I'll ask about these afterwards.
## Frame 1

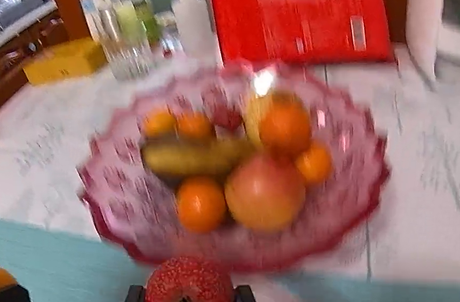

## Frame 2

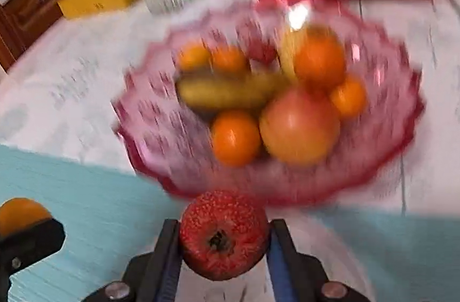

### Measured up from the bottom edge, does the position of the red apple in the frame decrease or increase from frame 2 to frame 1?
decrease

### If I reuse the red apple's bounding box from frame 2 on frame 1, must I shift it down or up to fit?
down

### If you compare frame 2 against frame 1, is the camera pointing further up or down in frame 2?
down

